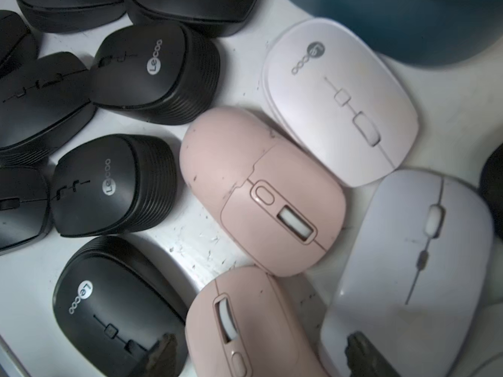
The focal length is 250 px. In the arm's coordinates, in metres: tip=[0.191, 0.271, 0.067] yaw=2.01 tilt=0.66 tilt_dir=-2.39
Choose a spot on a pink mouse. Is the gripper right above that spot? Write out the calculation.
Pink mouse: pixel (247, 350)
Going straight down, the gripper lands at: (276, 326)
Error right in the picture ≈ -0.012 m
Error up in the picture ≈ -0.009 m
Picture right, in the arm's axes = (cos(yaw), sin(yaw)) = (cos(2.01), sin(2.01)) = (-0.425, 0.905)
Picture up, in the arm's axes = (-sin(yaw), cos(yaw)) = (-0.905, -0.425)
Move = error right × picture right + error up × picture up = -0.012 × (-0.425, 0.905) + (-0.009) × (-0.905, -0.425) = (0.013, -0.007) m
New position = tip + move = (0.191, 0.271) + (0.013, -0.007) = (0.204, 0.264) m
Length of the move = √(0.013² + (-0.007)²) = 0.015 m
Lined up (within 0.02 m)? 0.015 < 0.02, so yes
